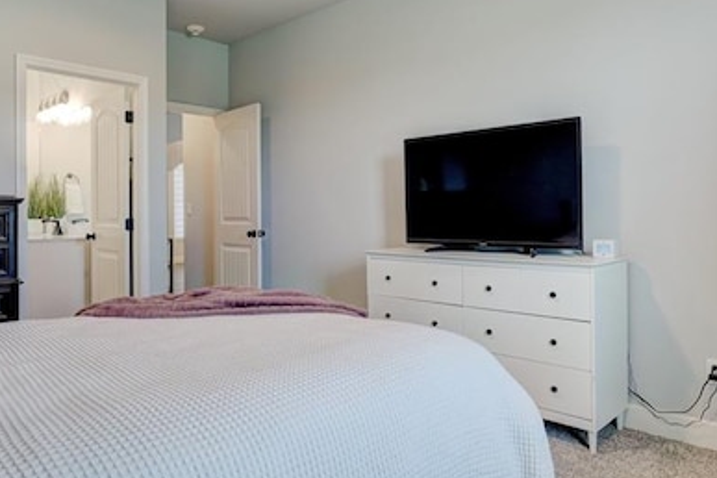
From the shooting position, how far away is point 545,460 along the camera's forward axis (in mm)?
1657

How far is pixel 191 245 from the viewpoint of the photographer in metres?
6.00

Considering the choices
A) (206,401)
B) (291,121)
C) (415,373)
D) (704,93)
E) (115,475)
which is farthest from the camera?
(291,121)

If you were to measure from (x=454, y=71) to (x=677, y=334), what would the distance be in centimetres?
197

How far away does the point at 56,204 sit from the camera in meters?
4.91

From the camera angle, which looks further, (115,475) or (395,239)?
(395,239)

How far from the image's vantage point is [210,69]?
5157 mm

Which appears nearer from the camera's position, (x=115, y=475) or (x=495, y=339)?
(x=115, y=475)

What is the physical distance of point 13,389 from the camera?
4.14 ft

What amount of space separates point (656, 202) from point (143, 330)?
2.38 metres

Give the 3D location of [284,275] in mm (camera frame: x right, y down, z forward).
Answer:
(-623, 298, 4717)

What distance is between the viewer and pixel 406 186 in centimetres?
349

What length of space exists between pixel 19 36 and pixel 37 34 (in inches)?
4.3

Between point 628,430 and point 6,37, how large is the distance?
13.7 ft

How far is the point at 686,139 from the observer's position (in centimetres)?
258

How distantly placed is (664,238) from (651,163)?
37cm

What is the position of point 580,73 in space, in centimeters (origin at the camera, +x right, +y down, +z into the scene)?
(119, -89, 292)

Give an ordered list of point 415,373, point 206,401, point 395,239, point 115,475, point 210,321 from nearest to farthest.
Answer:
point 115,475
point 206,401
point 415,373
point 210,321
point 395,239

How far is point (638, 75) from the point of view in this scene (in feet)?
8.93

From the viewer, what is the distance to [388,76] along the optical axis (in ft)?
12.7

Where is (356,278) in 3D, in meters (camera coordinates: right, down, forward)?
(-0.01, 0.29, 4.17)

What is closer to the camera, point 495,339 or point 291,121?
point 495,339

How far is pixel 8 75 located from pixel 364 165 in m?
2.34
